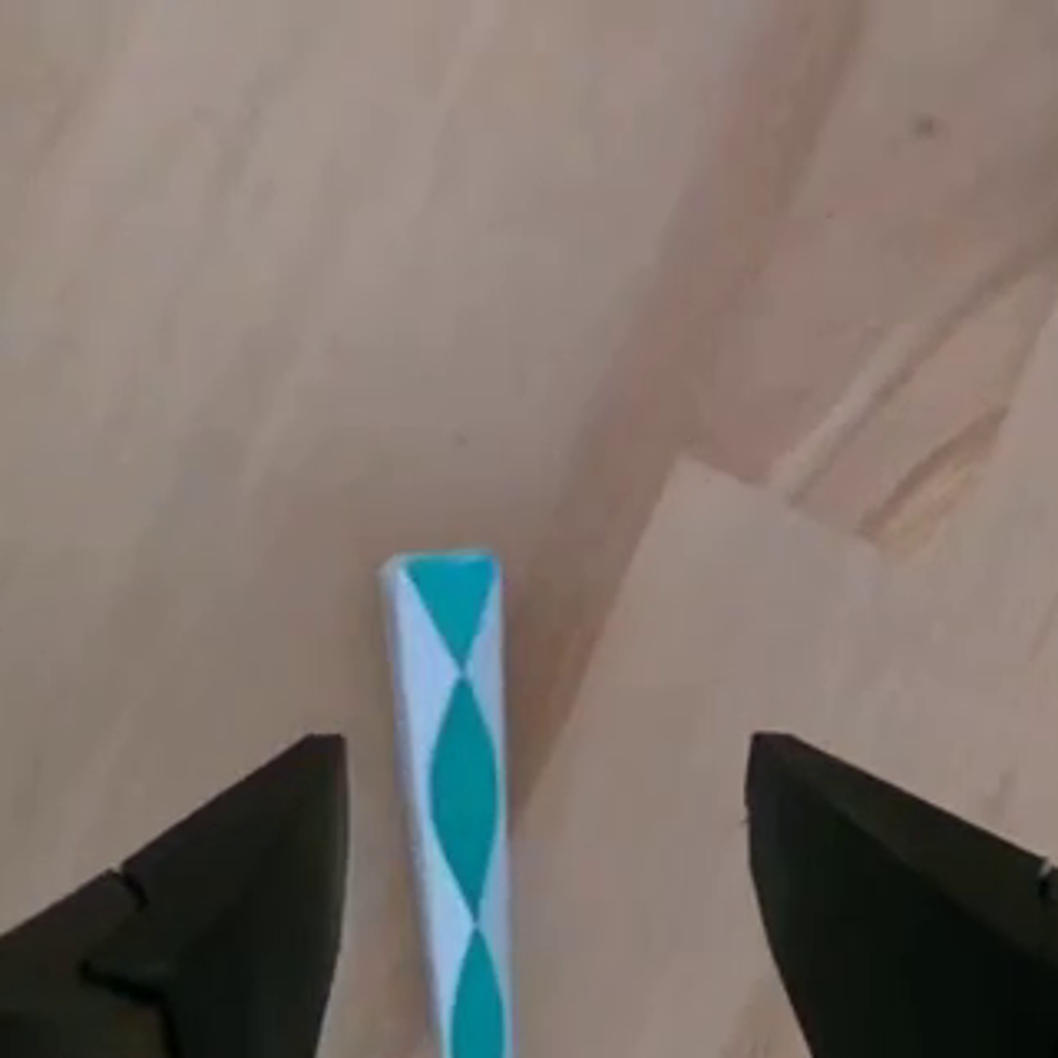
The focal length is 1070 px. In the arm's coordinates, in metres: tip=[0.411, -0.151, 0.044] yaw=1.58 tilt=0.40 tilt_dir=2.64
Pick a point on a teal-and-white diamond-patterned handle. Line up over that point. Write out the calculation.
Teal-and-white diamond-patterned handle: at (441, 583)
Where the gripper would land: (476, 745)
Offset right in the picture ≈ -0.006 m
Offset up in the picture ≈ 0.022 m
Picture right, in the arm's axes = (cos(yaw), sin(yaw)) = (cos(1.58), sin(1.58)) = (-0.009, 1.000)
Picture up, in the arm's axes = (-sin(yaw), cos(yaw)) = (-1.000, -0.009)
Move = offset right × picture right + offset up × picture up = -0.006 × (-0.009, 1.000) + 0.022 × (-1.000, -0.009) = (-0.022, -0.006) m
Target = tip + move = (0.411, -0.151) + (-0.022, -0.006) = (0.389, -0.157) m
Length of the move = √((-0.022)² + (-0.006)²) = 0.023 m
Lined up before the move (within 0.02 m)? 0.023 ≥ 0.02, so no
